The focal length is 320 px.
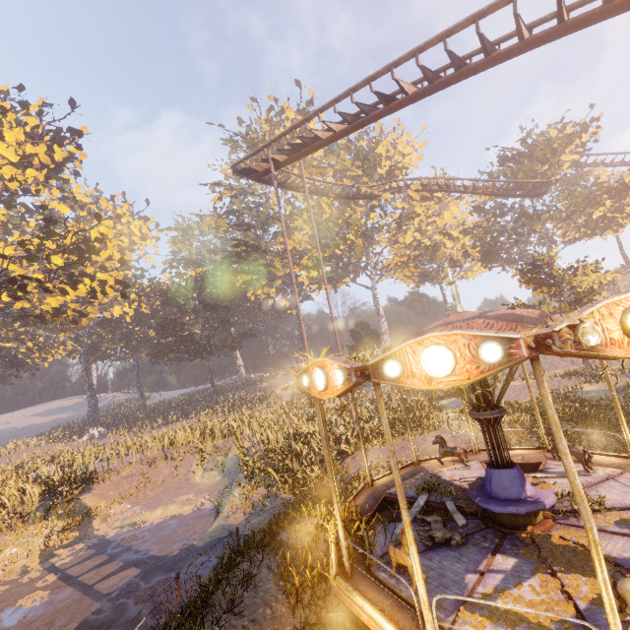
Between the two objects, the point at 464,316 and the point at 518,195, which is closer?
the point at 464,316

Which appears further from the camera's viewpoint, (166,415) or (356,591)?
(166,415)

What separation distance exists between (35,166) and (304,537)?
126ft

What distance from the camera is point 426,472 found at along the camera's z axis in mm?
9508

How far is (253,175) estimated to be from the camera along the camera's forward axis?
2111 centimetres

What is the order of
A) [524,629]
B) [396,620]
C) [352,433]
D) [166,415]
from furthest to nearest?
1. [166,415]
2. [352,433]
3. [396,620]
4. [524,629]

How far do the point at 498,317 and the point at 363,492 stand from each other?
6.17 meters

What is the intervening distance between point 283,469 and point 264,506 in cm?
168

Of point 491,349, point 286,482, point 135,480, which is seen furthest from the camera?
point 135,480

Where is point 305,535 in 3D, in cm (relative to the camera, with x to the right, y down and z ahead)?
(-25, 581, 832)

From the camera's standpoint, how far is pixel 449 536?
5926 mm

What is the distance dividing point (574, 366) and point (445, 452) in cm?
1748

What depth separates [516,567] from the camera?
516 centimetres

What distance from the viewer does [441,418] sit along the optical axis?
52.2 feet

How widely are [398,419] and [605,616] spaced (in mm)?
13002

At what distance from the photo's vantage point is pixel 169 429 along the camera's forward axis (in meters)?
31.7

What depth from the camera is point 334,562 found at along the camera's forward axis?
5.91m

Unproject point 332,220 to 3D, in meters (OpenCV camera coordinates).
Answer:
(2.10, -11.44, 38.34)

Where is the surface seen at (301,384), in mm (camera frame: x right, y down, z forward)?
(-247, 1290, 5855)

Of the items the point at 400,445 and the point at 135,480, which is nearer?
the point at 400,445

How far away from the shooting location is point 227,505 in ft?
43.0

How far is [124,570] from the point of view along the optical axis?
10.8 metres

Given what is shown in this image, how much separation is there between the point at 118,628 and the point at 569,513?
11.0 meters
